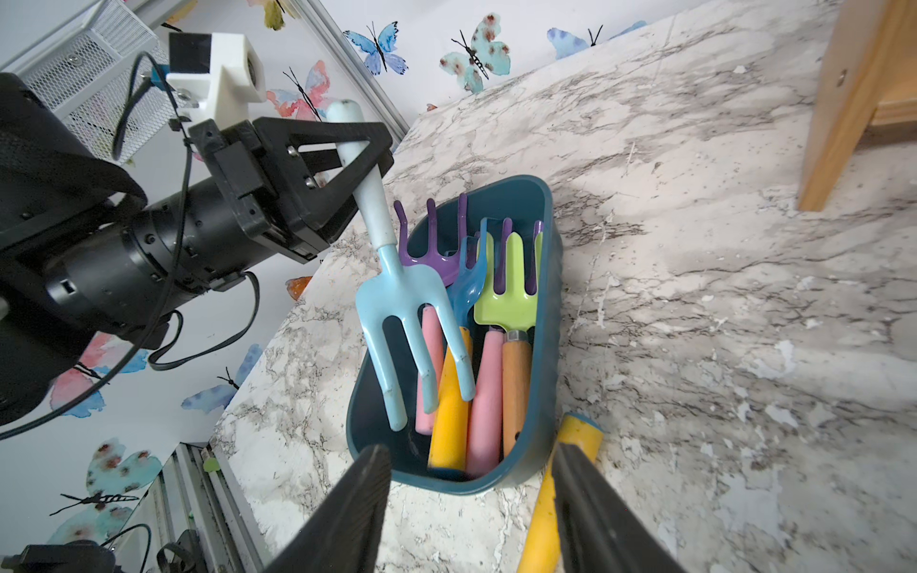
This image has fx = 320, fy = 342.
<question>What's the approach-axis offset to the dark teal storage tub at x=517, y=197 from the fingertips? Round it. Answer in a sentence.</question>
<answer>Along the tool axis, the dark teal storage tub at x=517, y=197 sits beyond the tool tip by 9 inches.</answer>
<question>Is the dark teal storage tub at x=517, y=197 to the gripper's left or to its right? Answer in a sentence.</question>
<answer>The dark teal storage tub at x=517, y=197 is positioned to the gripper's right.</answer>
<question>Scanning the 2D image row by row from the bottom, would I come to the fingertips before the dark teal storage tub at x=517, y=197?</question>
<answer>Yes.</answer>
